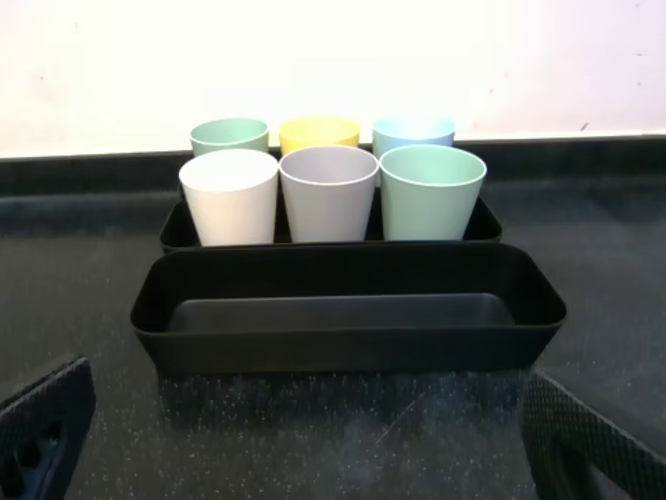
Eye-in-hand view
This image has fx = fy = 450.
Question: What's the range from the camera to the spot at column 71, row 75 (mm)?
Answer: 453 mm

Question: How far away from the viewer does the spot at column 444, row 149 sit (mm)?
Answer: 377 mm

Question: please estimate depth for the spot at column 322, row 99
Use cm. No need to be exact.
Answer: 49 cm

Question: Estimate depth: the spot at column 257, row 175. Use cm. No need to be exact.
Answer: 37 cm

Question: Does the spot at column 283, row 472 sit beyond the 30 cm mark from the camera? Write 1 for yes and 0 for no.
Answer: 0

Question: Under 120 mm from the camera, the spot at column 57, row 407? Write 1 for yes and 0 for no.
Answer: 1

